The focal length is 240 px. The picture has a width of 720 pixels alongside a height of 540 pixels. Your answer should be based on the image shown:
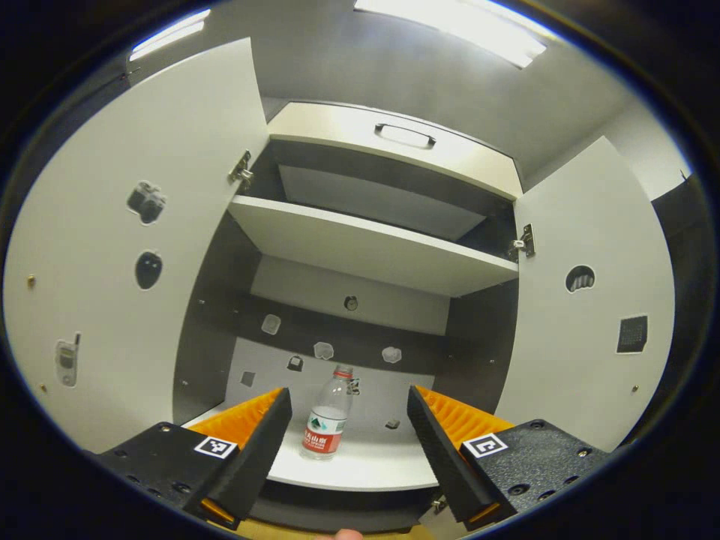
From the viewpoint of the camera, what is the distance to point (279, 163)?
428mm

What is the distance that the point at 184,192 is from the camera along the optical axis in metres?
0.189

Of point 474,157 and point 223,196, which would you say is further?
point 474,157

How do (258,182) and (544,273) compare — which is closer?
(544,273)

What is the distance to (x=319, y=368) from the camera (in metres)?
0.491

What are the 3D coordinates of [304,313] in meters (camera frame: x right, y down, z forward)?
(-0.126, 0.111, 0.524)

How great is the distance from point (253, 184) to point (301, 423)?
1.904 feet

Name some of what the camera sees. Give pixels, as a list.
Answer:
- bright light strip (466, 30)
- pale ceiling (353, 68)

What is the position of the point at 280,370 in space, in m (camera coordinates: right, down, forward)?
(-0.177, 0.258, 0.476)

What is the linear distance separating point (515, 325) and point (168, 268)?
1.556ft

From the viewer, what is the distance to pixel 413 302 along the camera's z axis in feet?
1.856

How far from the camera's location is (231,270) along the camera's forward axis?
38.7 centimetres

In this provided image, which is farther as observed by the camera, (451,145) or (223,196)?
(451,145)

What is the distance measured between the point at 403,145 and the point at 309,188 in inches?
9.54

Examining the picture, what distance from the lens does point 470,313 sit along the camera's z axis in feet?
1.539

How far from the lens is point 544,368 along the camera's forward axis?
0.215m

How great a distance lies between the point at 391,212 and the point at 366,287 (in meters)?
0.211

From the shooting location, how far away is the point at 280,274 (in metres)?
0.541
